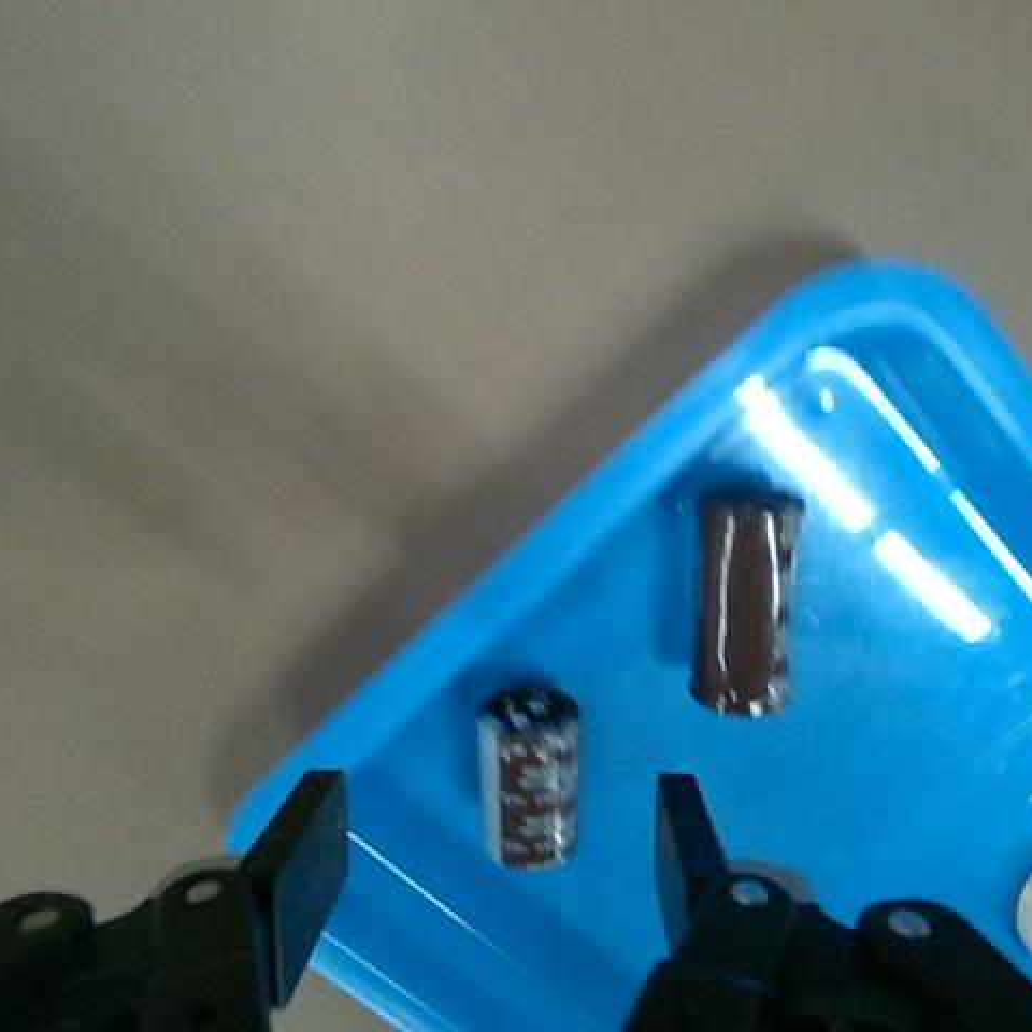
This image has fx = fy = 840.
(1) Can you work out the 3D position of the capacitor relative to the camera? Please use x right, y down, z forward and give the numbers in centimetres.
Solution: (-0.6, 7.1, 23.4)
